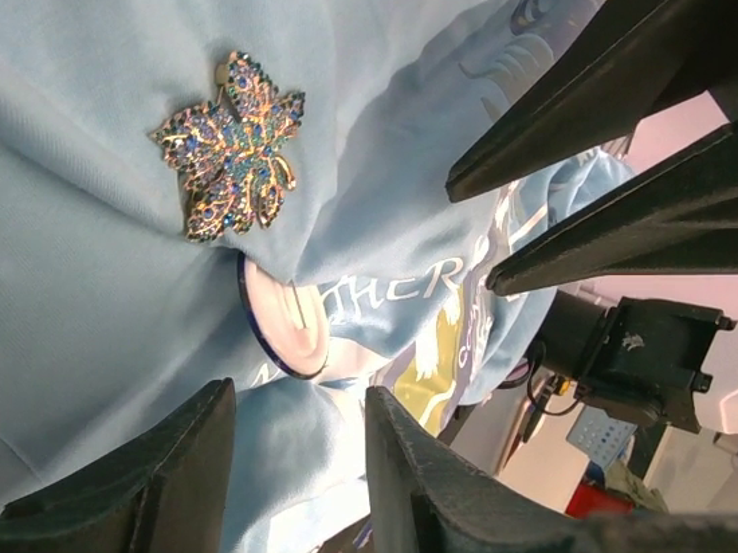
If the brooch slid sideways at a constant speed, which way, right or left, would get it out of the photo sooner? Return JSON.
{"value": "left"}
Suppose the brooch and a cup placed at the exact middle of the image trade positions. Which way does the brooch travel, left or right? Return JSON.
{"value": "right"}
